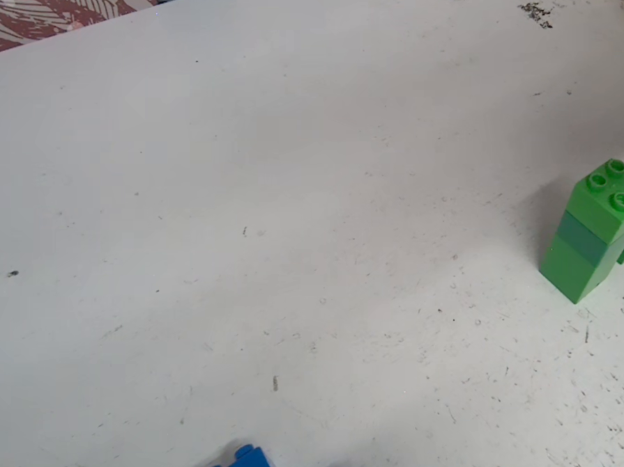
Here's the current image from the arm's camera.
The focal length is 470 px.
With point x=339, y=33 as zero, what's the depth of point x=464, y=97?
about -7.9 centimeters
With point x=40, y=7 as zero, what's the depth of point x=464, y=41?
about -8.4 centimeters
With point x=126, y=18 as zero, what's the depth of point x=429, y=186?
about -18.9 centimeters
